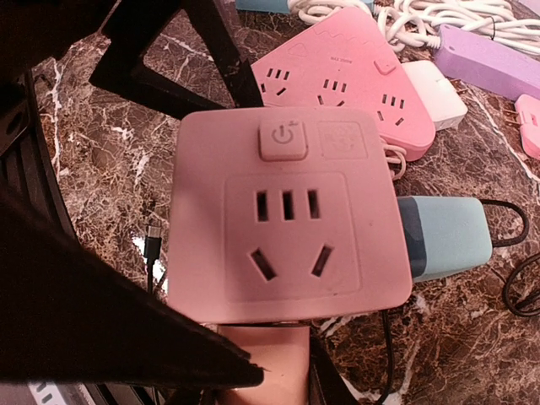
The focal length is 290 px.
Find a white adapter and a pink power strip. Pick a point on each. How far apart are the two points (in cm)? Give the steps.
White adapter: at (445, 105), depth ≈ 19.0 cm
Pink power strip: at (288, 229), depth ≈ 6.7 cm
Gap across the image ≈ 16.2 cm
Depth gap = 19.0 − 6.7 = 12.3 cm
Distance = √(gap across the image² + depth gap²) = √(16.2² + 12.3²) = 20.3 cm
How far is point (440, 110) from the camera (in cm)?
18.8
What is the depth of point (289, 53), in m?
0.19
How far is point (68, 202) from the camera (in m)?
0.22
